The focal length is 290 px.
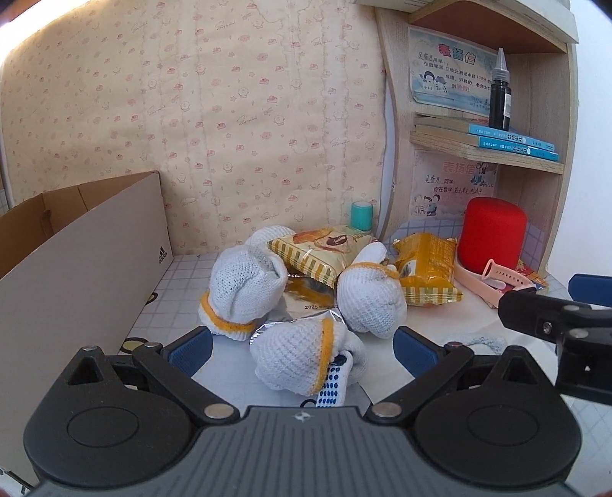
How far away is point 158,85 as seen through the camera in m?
0.24

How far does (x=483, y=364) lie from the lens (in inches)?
3.09

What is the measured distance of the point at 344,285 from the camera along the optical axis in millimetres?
213

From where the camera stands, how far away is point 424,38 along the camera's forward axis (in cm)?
22.7

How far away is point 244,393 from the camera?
6.96 inches

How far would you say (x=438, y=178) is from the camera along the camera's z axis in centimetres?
31.3

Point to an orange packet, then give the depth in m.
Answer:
(425, 267), 0.230 m

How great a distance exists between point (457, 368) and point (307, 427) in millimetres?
52

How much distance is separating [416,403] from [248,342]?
0.18 m

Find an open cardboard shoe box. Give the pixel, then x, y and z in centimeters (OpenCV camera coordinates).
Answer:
(77, 260), at (-15.6, 0.1, 15.3)

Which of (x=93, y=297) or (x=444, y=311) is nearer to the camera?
(x=93, y=297)

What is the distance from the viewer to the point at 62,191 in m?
0.28

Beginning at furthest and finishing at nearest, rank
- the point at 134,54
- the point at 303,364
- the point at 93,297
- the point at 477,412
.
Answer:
the point at 134,54 > the point at 93,297 > the point at 303,364 > the point at 477,412

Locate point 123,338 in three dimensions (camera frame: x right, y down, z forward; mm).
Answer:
(-159, 71, 210)

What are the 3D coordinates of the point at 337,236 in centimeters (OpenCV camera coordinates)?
(3.3, -2.1, 26.5)

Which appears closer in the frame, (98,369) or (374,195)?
(98,369)

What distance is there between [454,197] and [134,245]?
37.6 cm

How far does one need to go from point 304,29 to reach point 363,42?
66mm

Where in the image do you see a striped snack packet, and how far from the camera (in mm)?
(321,249), 243 mm

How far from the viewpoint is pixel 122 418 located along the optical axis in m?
0.05
